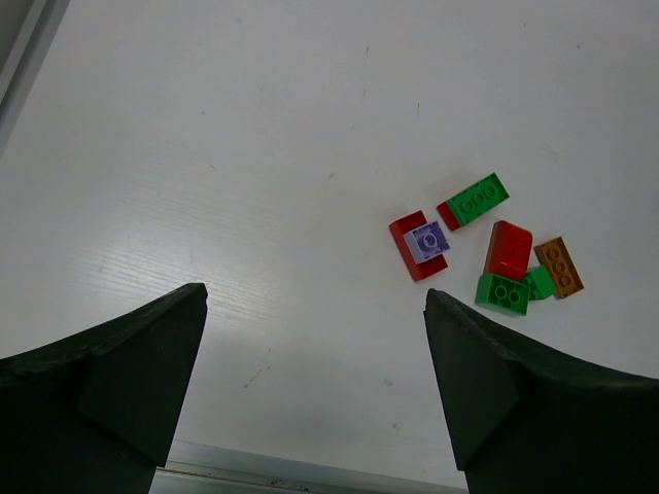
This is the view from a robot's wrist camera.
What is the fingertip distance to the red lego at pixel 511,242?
Roughly 0.332 meters.
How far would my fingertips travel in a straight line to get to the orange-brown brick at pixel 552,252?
Around 0.395 meters, I'd say.
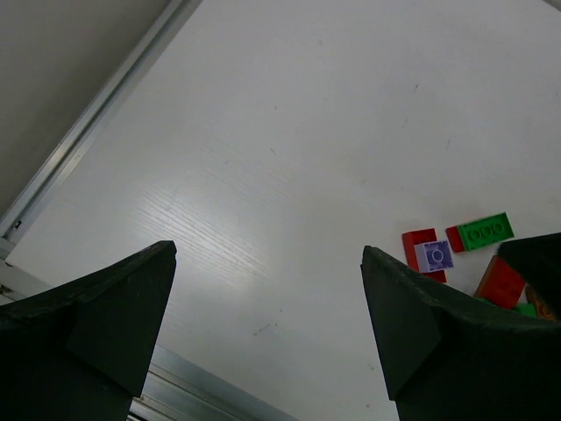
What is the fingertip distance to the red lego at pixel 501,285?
Roughly 0.364 meters.
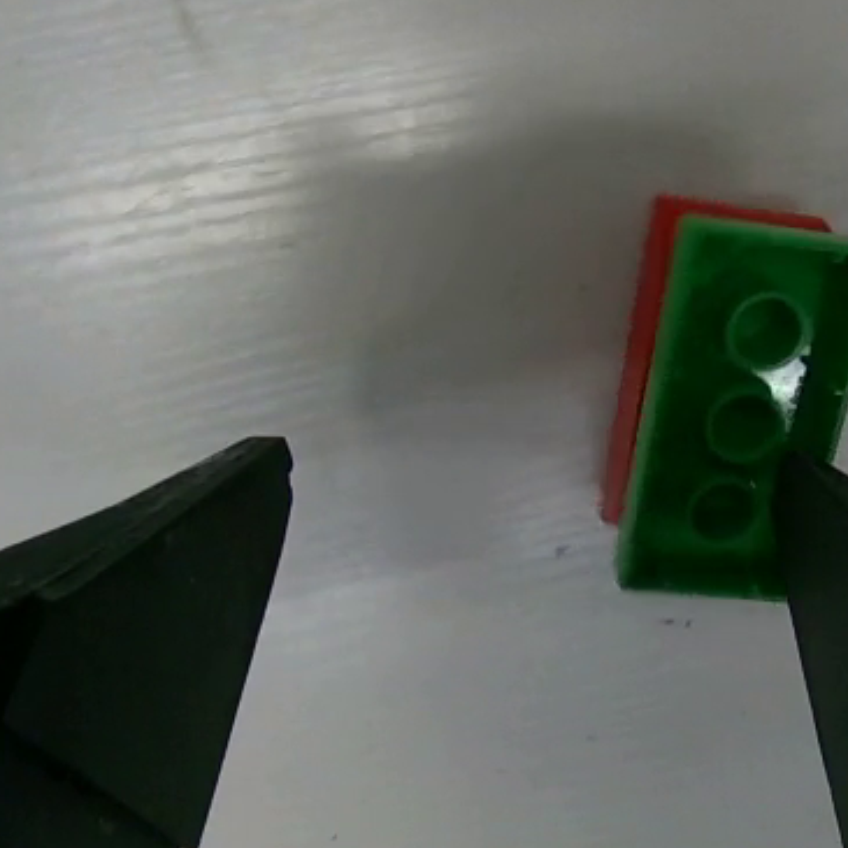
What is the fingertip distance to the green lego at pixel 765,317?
Roughly 0.046 meters.
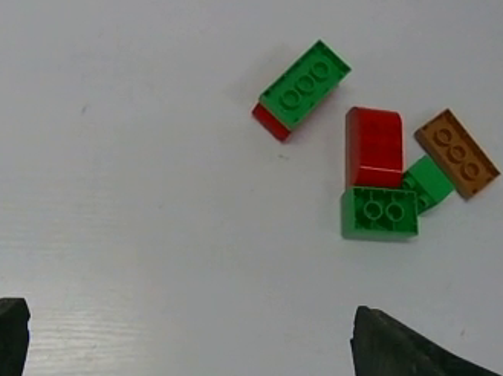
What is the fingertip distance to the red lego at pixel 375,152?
Roughly 0.300 meters.
